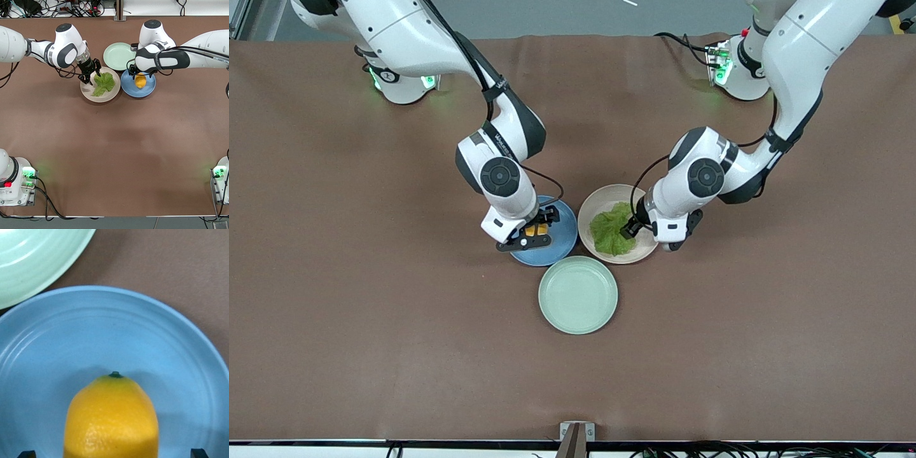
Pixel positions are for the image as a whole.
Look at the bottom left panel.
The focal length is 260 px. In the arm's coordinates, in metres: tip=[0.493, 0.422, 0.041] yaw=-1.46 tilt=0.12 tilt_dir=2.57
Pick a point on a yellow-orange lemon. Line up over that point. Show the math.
Yellow-orange lemon: pixel (110, 442)
Where the gripper would land: (113, 454)
Error right in the picture ≈ 0.001 m
Error up in the picture ≈ 0.019 m
Picture right, in the arm's axes = (cos(yaw), sin(yaw)) = (cos(-1.46), sin(-1.46)) = (0.111, -0.994)
Picture up, in the arm's axes = (-sin(yaw), cos(yaw)) = (0.994, 0.111)
Move = error right × picture right + error up × picture up = 0.001 × (0.111, -0.994) + 0.019 × (0.994, 0.111) = (0.019, 0.001) m
Target = tip + move = (0.493, 0.422) + (0.019, 0.001) = (0.512, 0.423) m
Length of the move = √(0.019² + 0.001²) = 0.019 m
Lined up to begin with (within 0.02 m)? 0.019 < 0.02, so yes
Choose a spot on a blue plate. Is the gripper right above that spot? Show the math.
Blue plate: pixel (183, 365)
Where the gripper would land: (113, 454)
Error right in the picture ≈ 0.045 m
Error up in the picture ≈ 0.051 m
Picture right, in the arm's axes = (cos(yaw), sin(yaw)) = (cos(-1.46), sin(-1.46)) = (0.111, -0.994)
Picture up, in the arm's axes = (-sin(yaw), cos(yaw)) = (0.994, 0.111)
Move = error right × picture right + error up × picture up = 0.045 × (0.111, -0.994) + 0.051 × (0.994, 0.111) = (0.056, -0.039) m
Target = tip + move = (0.493, 0.422) + (0.056, -0.039) = (0.549, 0.383) m
Length of the move = √(0.056² + (-0.039)²) = 0.068 m
Lined up (within 0.02 m)? 0.068 ≥ 0.02, so no
